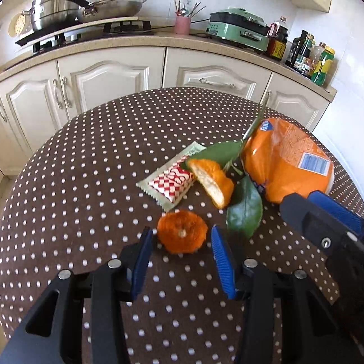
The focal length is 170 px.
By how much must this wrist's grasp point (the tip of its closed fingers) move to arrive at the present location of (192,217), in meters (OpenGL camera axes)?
(0.009, 0.011, 0.000)

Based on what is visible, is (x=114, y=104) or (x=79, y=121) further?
(x=114, y=104)

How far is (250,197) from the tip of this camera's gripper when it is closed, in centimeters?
6.1

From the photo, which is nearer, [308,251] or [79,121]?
[308,251]

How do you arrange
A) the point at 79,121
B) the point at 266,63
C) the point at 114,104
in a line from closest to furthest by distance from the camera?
the point at 79,121 < the point at 114,104 < the point at 266,63

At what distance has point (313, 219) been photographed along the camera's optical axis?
0.213 feet

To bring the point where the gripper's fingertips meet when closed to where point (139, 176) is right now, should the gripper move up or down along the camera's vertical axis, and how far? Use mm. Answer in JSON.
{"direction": "up", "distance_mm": 43}

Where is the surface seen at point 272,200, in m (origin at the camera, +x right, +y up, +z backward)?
(0.084, -0.017, -0.145)

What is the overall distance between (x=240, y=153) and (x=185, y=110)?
12.3 centimetres

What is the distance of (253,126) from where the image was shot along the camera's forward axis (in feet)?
0.488

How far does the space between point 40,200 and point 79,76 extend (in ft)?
1.879

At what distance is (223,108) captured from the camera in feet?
0.867

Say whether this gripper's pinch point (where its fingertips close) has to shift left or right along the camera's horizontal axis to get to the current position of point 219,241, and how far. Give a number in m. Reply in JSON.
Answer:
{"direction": "right", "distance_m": 0.024}

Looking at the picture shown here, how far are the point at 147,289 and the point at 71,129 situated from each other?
210 mm

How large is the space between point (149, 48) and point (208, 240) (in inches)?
22.61

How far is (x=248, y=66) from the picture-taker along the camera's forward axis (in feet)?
1.587

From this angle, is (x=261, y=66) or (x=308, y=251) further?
(x=261, y=66)

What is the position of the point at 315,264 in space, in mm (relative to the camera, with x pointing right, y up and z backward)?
(128, -78, -114)

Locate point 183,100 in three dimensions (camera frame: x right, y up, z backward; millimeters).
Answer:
(3, 133, -260)

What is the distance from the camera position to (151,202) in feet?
0.458

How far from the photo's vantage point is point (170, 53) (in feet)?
1.464

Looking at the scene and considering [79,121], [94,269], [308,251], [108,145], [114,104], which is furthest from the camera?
[114,104]

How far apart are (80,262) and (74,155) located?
0.115m

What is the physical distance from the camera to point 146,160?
0.546 feet

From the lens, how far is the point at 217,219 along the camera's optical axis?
0.138 metres

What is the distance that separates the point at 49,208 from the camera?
119 mm

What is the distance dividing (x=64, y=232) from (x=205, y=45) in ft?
1.962
